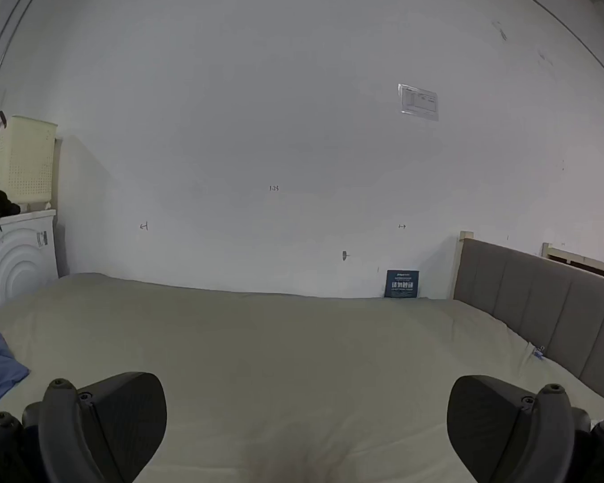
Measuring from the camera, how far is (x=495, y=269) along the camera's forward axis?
0.90 metres

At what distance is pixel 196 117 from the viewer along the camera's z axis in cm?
108.0

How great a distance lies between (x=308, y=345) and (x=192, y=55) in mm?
1458

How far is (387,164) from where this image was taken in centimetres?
108.4

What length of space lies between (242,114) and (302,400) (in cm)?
114.2

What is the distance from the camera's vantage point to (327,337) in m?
0.75

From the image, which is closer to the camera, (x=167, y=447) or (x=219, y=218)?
(x=167, y=447)

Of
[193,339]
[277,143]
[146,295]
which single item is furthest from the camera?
[277,143]

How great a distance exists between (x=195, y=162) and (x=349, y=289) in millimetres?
948

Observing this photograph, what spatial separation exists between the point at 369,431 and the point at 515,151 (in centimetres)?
152.8

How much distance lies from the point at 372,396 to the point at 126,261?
135.5cm

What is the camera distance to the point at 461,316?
88.6 centimetres

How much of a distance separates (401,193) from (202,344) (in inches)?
39.77

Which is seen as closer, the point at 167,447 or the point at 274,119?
the point at 167,447

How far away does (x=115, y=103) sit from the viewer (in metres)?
1.07

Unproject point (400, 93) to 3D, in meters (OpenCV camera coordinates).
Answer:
(0.464, -0.719, 1.031)

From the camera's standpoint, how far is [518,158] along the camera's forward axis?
103.5cm

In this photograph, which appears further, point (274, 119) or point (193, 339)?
point (274, 119)

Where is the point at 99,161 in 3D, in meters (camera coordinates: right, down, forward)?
(-1.165, -0.469, 1.120)

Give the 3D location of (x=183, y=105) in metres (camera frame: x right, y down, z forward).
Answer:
(-0.596, -0.686, 1.073)

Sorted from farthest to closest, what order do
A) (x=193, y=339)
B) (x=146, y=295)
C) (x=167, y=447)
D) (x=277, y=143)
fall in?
(x=277, y=143) → (x=146, y=295) → (x=193, y=339) → (x=167, y=447)

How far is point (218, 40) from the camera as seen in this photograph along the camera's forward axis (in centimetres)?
101.8

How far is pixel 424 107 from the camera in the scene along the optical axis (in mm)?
1036
